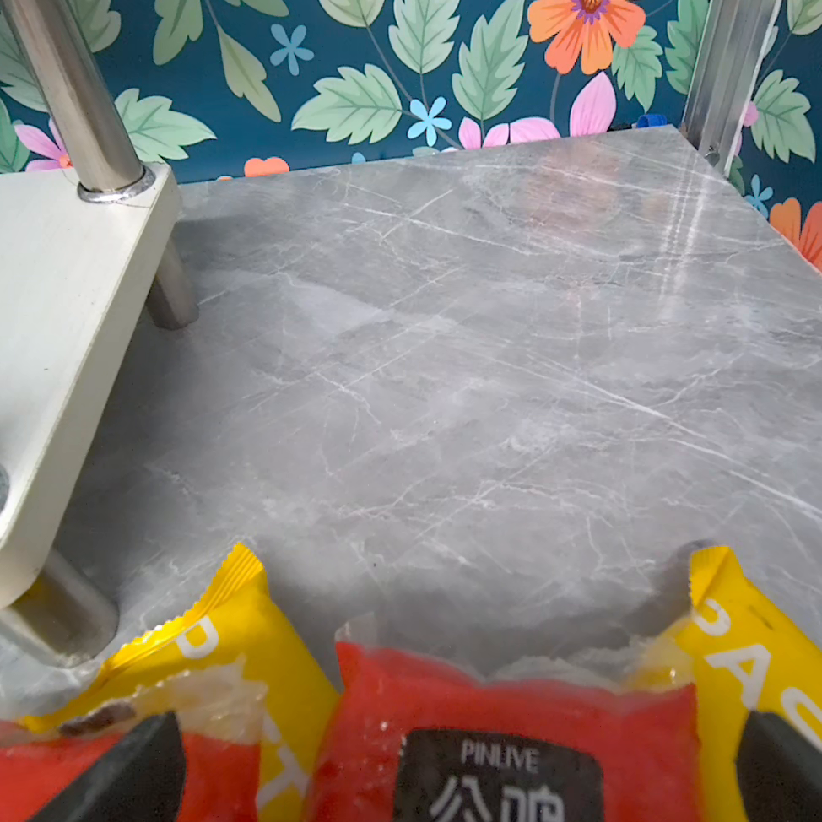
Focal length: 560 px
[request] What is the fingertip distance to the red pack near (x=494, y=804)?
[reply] About 27 millimeters
